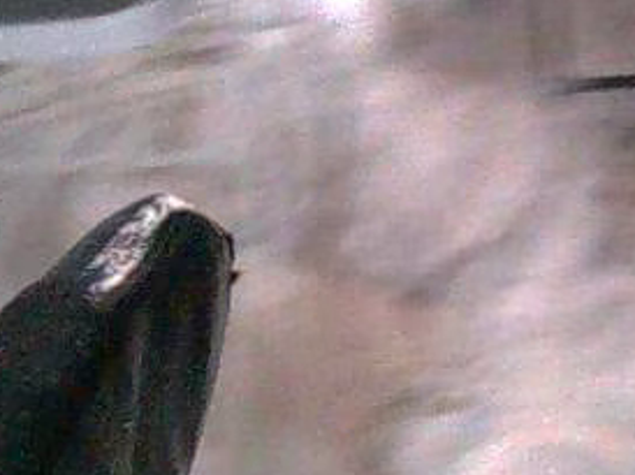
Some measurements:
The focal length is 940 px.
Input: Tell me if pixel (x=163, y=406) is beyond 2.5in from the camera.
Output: yes
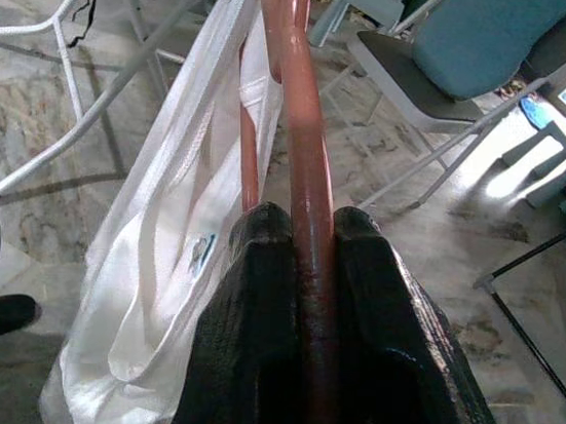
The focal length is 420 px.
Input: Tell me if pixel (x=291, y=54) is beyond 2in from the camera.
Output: yes
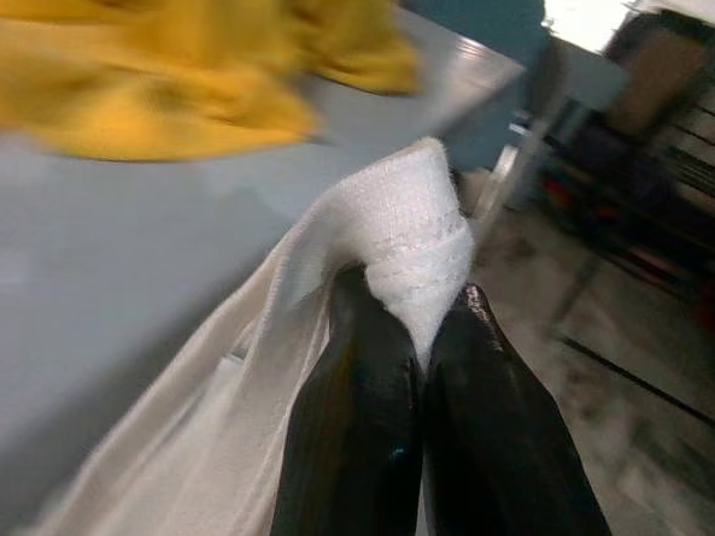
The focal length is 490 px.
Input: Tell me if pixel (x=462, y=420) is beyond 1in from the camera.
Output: yes
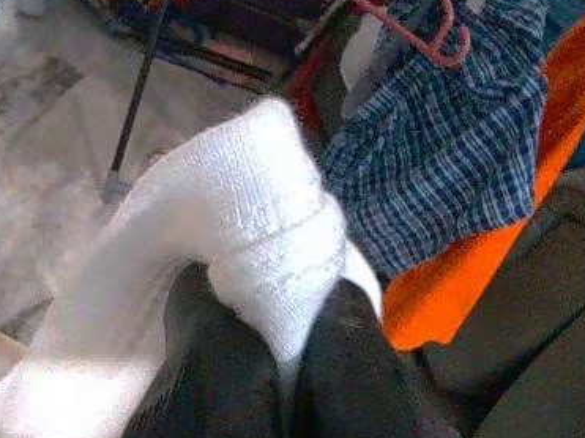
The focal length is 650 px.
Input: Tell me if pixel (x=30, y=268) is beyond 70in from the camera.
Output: no
